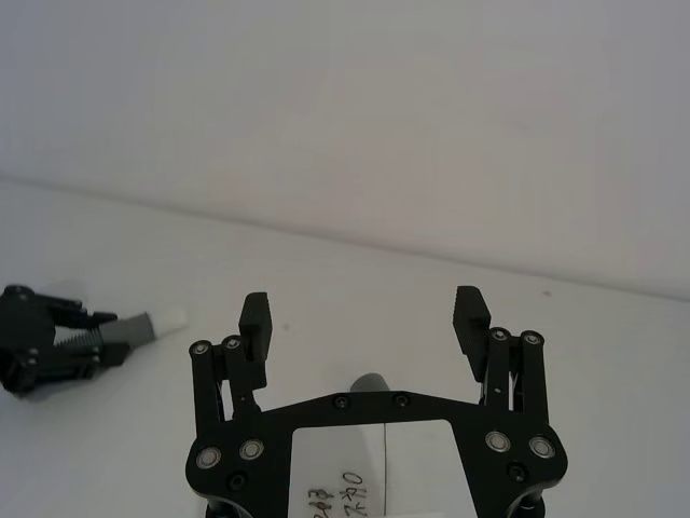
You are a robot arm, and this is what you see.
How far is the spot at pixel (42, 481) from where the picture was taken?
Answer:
Somewhere near 10.0 inches.
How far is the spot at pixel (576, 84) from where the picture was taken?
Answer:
Somewhere near 14.3 inches.
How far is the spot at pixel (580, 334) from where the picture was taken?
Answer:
Somewhere near 15.3 inches.
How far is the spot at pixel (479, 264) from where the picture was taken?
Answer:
Somewhere near 18.6 inches.
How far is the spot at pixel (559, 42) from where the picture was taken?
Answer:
Somewhere near 13.7 inches.
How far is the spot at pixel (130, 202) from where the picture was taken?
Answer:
Somewhere near 20.8 inches.
